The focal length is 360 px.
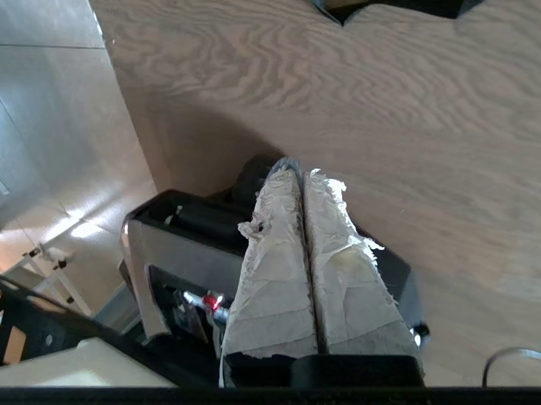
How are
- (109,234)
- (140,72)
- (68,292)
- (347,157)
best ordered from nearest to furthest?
1. (347,157)
2. (140,72)
3. (109,234)
4. (68,292)

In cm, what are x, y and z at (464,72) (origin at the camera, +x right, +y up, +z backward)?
(22.1, 14.8, -41.6)

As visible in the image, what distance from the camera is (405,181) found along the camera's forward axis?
21.12 inches

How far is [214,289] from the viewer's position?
1.637ft

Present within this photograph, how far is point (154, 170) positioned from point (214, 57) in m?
0.376

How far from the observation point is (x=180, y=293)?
58.5 centimetres

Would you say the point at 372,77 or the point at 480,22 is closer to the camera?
the point at 480,22

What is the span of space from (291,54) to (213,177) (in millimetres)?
333

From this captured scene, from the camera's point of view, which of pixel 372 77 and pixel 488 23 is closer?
pixel 488 23

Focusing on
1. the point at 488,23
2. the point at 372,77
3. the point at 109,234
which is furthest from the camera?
the point at 109,234

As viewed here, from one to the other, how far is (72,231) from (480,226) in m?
1.409

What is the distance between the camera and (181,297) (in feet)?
1.943

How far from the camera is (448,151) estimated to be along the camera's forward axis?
1.565ft

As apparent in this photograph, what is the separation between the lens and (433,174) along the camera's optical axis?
19.97 inches

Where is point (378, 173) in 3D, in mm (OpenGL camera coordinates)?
(164, 43, -553)

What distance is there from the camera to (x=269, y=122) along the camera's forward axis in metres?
0.604

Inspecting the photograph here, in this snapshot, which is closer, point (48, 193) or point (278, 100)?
point (278, 100)

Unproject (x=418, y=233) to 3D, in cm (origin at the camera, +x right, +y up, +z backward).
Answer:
(23.5, -4.9, -57.7)

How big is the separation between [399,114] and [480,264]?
0.879 feet

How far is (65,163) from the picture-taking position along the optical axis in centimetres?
109.9

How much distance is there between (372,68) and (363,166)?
0.149 meters

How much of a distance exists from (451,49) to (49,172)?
1.233 meters

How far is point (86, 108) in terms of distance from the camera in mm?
859
